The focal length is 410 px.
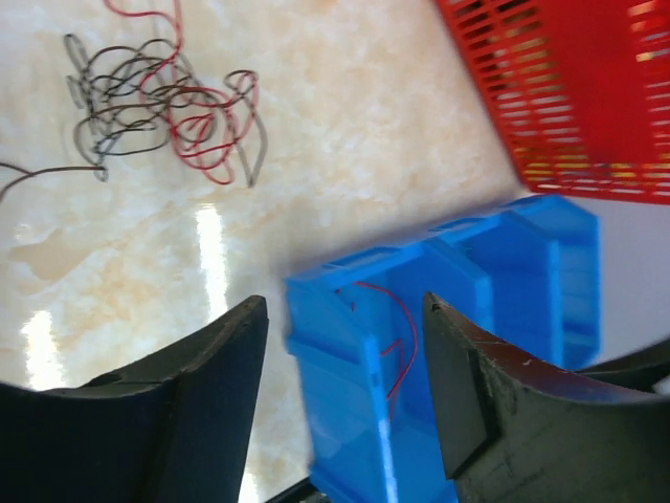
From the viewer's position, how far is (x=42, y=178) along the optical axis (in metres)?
0.246

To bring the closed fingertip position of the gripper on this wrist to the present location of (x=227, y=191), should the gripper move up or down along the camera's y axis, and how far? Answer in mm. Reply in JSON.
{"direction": "up", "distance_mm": 67}

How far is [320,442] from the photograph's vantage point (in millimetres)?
375

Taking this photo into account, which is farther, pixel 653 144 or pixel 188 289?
pixel 653 144

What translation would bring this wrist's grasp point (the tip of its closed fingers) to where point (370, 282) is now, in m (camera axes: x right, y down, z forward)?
(0.030, 0.012, 0.280)

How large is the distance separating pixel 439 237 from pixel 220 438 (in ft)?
1.161

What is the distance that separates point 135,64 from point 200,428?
276 millimetres

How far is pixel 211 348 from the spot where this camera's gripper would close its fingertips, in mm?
63

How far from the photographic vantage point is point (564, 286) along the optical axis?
59.9 cm

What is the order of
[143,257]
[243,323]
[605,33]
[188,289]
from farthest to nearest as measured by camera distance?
[605,33]
[188,289]
[143,257]
[243,323]

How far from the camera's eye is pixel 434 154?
49.4 cm

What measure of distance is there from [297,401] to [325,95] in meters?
0.287

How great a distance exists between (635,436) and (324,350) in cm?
29.3

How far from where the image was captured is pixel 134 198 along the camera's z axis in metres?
0.280

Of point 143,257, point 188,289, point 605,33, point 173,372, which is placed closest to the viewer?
point 173,372

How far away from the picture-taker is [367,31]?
0.411m

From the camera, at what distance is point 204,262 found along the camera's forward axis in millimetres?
316

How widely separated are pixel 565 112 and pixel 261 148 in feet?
1.222

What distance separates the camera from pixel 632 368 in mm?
289

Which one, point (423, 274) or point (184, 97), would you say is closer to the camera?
point (184, 97)

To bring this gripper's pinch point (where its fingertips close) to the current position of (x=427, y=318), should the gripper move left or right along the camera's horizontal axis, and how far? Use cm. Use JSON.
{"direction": "right", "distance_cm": 2.8}

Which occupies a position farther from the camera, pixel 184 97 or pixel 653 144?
pixel 653 144

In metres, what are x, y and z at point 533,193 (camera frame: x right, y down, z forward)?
(0.299, -0.091, 0.630)

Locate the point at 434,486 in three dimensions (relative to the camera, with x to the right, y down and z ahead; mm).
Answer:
(89, 222, 383)

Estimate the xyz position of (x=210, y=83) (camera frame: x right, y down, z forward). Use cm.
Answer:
(-9.9, -12.9, 31.0)

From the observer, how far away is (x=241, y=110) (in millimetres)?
328

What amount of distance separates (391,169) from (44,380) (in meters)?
0.352
